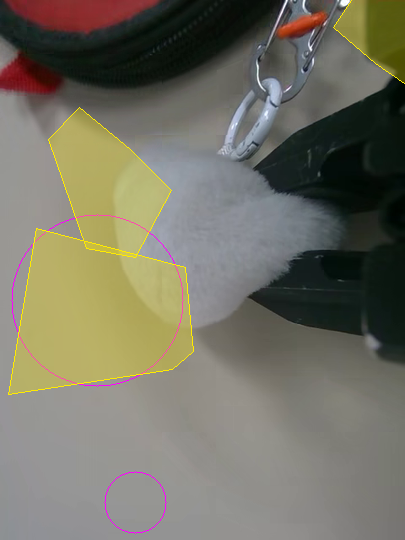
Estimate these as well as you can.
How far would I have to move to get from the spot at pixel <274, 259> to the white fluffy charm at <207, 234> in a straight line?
1.4 centimetres
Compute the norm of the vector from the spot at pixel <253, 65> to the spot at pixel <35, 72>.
9.5 centimetres
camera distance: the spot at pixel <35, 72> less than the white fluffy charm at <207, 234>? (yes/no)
No
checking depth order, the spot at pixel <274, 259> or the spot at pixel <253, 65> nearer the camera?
The spot at pixel <274, 259>
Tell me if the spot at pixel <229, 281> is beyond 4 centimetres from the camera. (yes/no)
Yes
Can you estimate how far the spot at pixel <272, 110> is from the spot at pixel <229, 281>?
4.4 centimetres
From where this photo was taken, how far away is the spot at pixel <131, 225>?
7.5 centimetres
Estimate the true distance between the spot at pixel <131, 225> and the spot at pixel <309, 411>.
7.0 centimetres
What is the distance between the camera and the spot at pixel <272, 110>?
7.9 centimetres
